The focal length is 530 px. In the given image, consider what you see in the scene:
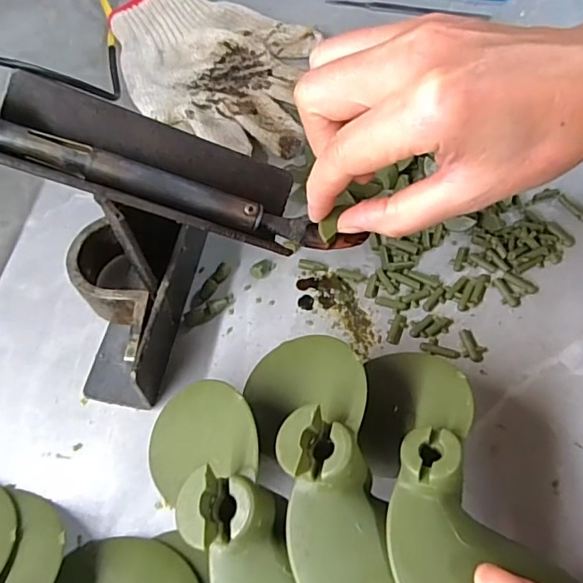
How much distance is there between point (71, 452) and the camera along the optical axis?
0.27 meters

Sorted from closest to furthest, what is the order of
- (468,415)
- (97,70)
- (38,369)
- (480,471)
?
(468,415) < (480,471) < (38,369) < (97,70)

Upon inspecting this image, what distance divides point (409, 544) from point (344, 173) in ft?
0.48

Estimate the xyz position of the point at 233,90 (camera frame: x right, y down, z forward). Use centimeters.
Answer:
(-4.2, -15.0, 40.2)

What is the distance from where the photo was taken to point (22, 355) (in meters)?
0.30

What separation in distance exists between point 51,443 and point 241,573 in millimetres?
138

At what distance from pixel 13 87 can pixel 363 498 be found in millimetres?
225

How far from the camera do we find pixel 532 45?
19.7 centimetres

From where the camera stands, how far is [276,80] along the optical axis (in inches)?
15.73

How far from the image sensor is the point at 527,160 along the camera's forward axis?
204 millimetres

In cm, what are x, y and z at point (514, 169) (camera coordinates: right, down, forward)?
(8.9, -4.8, 20.7)

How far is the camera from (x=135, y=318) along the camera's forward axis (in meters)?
0.27

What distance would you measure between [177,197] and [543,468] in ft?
0.75

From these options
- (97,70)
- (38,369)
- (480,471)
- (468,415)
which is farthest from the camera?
(97,70)

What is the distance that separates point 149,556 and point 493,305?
0.23 m

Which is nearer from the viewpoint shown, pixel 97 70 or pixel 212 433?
pixel 212 433

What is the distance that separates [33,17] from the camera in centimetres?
45.1

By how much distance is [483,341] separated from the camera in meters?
0.30

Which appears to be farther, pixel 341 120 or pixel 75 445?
pixel 75 445

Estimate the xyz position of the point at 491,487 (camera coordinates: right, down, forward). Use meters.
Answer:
(0.101, 0.099, 0.259)

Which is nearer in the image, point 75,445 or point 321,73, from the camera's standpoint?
point 321,73

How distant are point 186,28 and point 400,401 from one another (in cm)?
33.7

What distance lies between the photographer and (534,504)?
25.5 cm
